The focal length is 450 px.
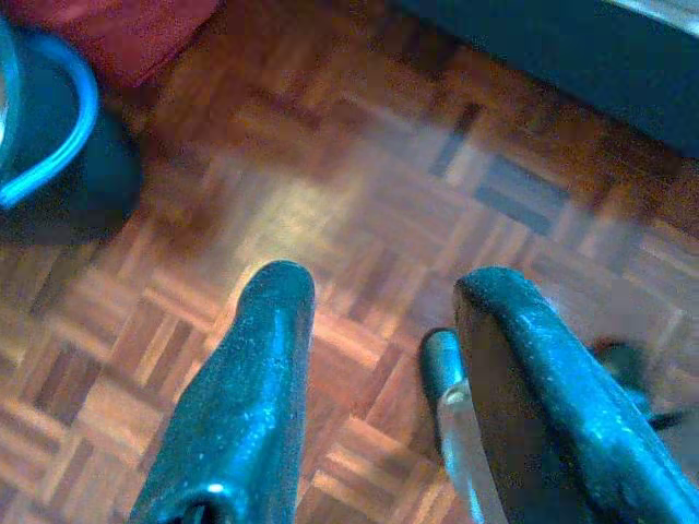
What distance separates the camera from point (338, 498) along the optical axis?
2.221ft

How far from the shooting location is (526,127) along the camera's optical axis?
2.195ft

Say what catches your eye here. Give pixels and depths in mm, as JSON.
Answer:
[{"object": "parquet floor", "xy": [359, 164], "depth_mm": 693}]

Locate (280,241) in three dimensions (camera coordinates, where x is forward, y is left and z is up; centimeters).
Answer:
(69.6, 11.6, 3.4)

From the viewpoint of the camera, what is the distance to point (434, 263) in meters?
0.676

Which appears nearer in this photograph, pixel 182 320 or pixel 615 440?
pixel 615 440

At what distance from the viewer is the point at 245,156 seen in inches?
27.86

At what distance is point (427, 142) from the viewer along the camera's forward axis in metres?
0.685

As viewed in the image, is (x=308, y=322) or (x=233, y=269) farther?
(x=233, y=269)

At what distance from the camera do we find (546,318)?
0.075 meters

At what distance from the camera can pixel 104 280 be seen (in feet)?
2.357

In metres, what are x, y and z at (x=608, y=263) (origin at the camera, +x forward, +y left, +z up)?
(0.658, -0.383, 0.000)

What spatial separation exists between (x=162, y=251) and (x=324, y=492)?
0.462 metres

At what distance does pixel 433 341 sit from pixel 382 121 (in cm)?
34.6

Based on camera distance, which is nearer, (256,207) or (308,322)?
(308,322)

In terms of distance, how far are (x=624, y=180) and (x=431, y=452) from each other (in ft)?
1.632

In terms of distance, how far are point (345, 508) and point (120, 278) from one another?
0.511 metres

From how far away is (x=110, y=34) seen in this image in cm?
55.8
